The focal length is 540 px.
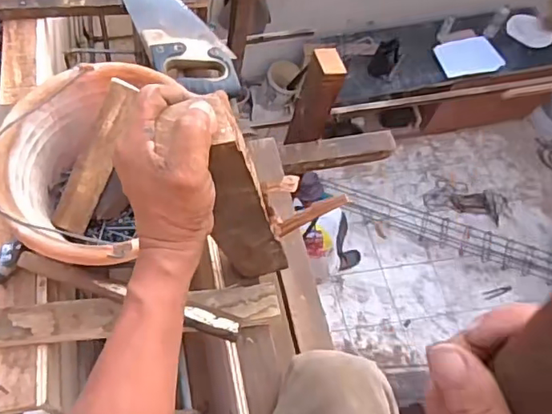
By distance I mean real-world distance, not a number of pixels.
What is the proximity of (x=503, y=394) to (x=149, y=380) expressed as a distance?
7.79 inches

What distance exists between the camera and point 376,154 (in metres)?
1.264

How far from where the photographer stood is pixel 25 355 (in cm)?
57.9

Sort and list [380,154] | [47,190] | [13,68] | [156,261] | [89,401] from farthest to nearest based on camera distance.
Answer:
[380,154]
[13,68]
[47,190]
[156,261]
[89,401]

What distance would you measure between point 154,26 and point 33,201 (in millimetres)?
341

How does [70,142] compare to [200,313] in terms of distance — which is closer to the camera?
[200,313]

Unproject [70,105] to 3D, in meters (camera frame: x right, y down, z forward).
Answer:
(-0.260, -0.127, 0.638)

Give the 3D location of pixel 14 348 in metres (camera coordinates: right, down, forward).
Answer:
(-0.289, 0.158, 0.575)

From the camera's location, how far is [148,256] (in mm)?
378

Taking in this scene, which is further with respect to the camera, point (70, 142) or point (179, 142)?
point (70, 142)

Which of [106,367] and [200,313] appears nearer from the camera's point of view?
[106,367]

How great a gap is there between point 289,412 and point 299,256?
507mm

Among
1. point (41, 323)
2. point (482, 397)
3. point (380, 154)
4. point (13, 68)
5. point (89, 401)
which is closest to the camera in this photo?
point (482, 397)

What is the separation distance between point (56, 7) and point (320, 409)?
676 mm

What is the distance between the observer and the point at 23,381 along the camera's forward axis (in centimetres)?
56.6

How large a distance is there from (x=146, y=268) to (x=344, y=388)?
0.951 feet

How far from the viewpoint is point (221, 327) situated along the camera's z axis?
1.954ft

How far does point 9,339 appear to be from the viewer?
569 millimetres

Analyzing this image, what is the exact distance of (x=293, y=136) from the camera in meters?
1.271

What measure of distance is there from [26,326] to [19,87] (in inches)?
13.79

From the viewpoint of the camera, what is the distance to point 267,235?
0.547 meters

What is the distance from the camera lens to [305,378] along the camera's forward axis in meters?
0.599

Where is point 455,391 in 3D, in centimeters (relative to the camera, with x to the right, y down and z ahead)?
(7.9, 8.3, 27.6)
